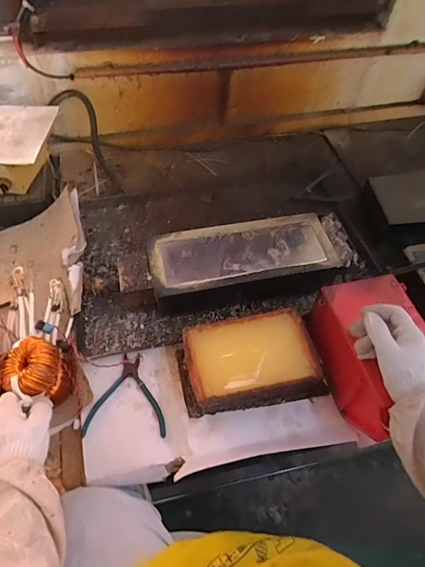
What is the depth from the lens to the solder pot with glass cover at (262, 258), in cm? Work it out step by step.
Opposite edges: (152, 278), (350, 244)
True span parallel to the image plane: about 39.0 cm
Span in pixels = sqrt((350 - 152)^2 + (278 - 244)^2) = 201 px
Focal length: about 390 px
Depth = focal length * true span / span in pixels = 390 * 39.0 / 201 = 75.7 cm
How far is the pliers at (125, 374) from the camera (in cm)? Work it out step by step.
Opposite edges: (81, 430), (166, 430)
True span parallel to the image plane: about 13.9 cm
Span in pixels = 166 - 81 = 85 px
Depth = focal length * true span / span in pixels = 390 * 13.9 / 85 = 63.8 cm
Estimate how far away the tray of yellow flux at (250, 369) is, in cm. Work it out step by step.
Opposite edges: (180, 377), (316, 351)
True span parallel to the image plane: about 22.8 cm
Span in pixels = sqrt((316 - 180)^2 + (377 - 351)^2) = 138 px
Depth = focal length * true span / span in pixels = 390 * 22.8 / 138 = 64.4 cm
